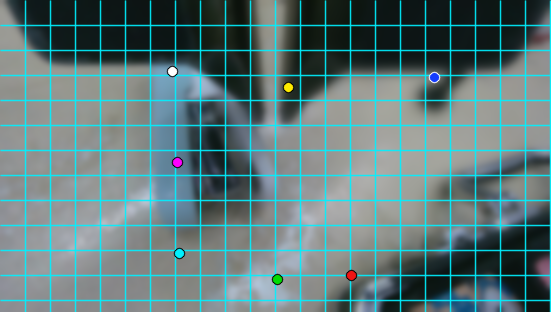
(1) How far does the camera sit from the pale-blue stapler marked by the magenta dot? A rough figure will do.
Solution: 12cm.
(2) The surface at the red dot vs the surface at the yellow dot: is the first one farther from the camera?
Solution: Yep.
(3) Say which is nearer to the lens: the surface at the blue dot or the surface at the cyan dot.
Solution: The surface at the cyan dot.
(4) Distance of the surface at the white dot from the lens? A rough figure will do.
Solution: 15cm.
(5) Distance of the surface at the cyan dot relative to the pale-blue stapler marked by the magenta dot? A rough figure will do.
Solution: 5cm.
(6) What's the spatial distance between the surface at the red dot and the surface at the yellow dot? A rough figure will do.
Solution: 10cm.
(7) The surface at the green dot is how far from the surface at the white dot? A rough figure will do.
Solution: 12cm.
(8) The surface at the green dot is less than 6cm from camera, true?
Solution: Nope.
